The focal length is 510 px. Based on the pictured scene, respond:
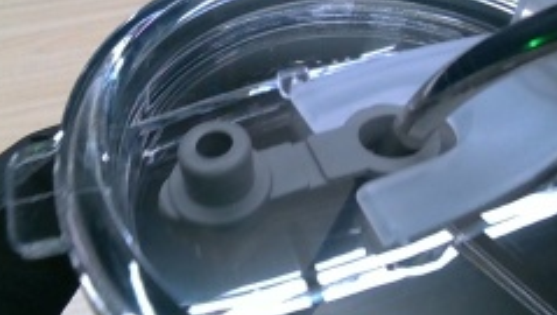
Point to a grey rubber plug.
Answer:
(215, 164)

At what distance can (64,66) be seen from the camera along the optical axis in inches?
12.92

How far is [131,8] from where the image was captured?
0.372 metres

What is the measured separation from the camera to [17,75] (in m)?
0.323

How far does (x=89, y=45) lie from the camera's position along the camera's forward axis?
0.343 m

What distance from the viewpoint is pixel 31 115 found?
0.984ft

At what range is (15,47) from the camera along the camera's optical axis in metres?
0.342

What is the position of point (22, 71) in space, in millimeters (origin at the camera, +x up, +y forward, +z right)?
(55, 326, -162)

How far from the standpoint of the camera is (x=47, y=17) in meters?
0.365

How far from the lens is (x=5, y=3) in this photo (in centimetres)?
37.6
